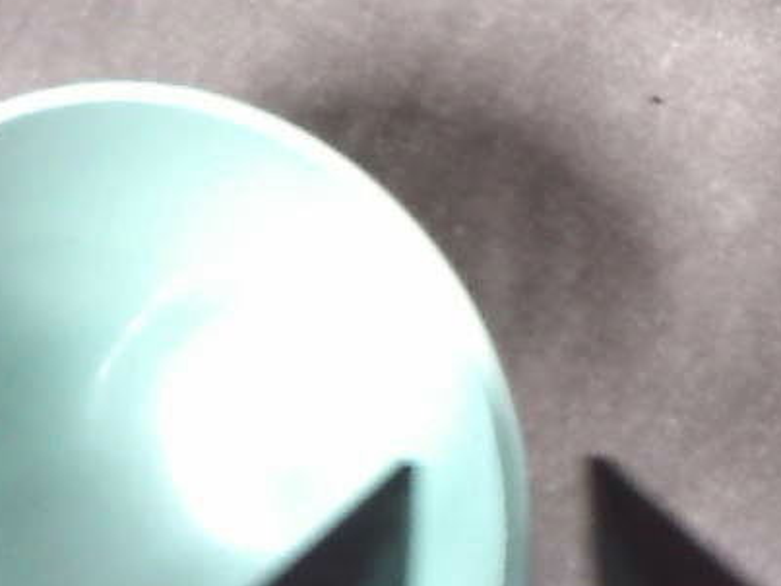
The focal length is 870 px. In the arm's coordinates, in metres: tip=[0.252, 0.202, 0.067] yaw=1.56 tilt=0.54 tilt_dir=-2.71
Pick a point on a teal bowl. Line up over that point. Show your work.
Teal bowl: at (161, 332)
Where the gripper would land: (504, 487)
Error right in the image ≈ -0.076 m
Error up in the image ≈ 0.023 m
Image right, in the arm's axes = (cos(yaw), sin(yaw)) = (cos(1.56), sin(1.56)) = (0.011, 1.000)
Image up, in the arm's axes = (-sin(yaw), cos(yaw)) = (-1.000, 0.011)
Move = error right · image right + error up · image up = -0.076 · (0.011, 1.000) + 0.023 · (-1.000, 0.011) = (-0.024, -0.076) m
New position = tip + move = (0.252, 0.202) + (-0.024, -0.076) = (0.228, 0.126) m
Length of the move = √((-0.024)² + (-0.076)²) = 0.080 m
Already lined up (within 0.02 m)? 0.080 ≥ 0.02, so no
